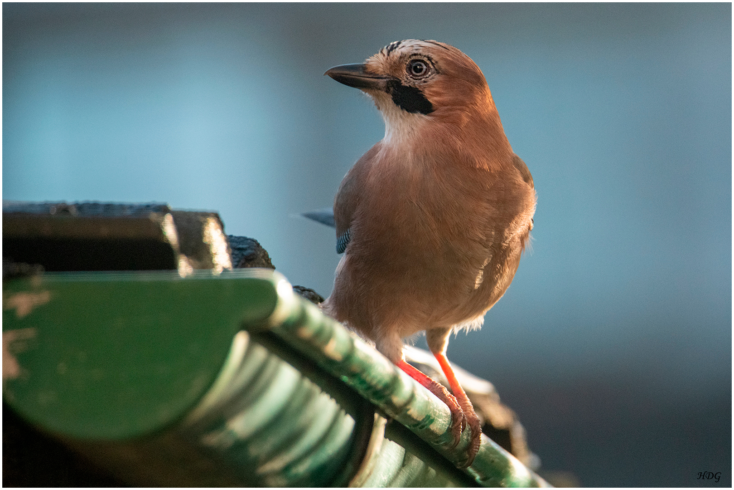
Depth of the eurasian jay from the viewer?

38.4 centimeters

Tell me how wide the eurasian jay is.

8.2 centimeters

